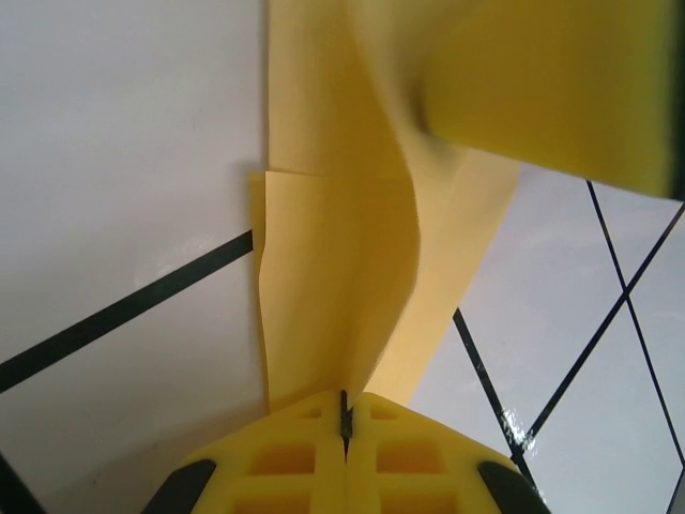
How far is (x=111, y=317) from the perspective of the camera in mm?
74

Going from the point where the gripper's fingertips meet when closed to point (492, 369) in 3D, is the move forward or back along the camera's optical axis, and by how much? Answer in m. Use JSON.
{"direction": "forward", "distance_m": 0.037}

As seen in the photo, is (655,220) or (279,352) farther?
(655,220)

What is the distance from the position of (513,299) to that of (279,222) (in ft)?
0.287

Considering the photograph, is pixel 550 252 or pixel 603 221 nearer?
pixel 550 252

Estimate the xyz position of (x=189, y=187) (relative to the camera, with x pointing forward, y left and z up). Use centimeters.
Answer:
(8.3, 3.0, 1.4)

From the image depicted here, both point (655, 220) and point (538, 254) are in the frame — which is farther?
point (655, 220)

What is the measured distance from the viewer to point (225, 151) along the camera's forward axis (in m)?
0.088

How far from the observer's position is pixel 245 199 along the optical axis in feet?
0.294

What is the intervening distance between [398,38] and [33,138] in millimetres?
80

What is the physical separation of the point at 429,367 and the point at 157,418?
0.070 metres

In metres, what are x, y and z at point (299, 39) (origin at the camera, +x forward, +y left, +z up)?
(0.094, 0.009, 0.049)

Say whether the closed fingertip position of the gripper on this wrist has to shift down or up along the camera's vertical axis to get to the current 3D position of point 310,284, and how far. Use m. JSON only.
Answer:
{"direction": "up", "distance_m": 0.029}

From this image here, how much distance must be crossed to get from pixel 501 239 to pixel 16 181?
12.7 cm

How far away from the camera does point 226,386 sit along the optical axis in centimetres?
8.4

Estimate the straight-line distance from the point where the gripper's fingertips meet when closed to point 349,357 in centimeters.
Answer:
1.3

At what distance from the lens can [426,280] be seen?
11.8 centimetres

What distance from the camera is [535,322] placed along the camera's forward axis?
146 mm

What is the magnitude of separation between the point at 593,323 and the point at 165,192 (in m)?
0.166

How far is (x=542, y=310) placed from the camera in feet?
0.488

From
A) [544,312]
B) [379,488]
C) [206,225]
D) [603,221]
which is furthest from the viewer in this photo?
[603,221]

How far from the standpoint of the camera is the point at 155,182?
0.261ft

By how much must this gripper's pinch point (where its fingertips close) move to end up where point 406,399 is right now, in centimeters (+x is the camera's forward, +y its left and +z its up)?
(1.7, -1.6, -0.2)

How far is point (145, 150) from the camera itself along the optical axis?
79 mm

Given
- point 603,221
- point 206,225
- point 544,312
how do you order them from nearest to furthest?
point 206,225 → point 544,312 → point 603,221

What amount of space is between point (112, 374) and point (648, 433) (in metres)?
0.220

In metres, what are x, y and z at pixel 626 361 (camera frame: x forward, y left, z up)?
(0.182, -0.124, -0.044)
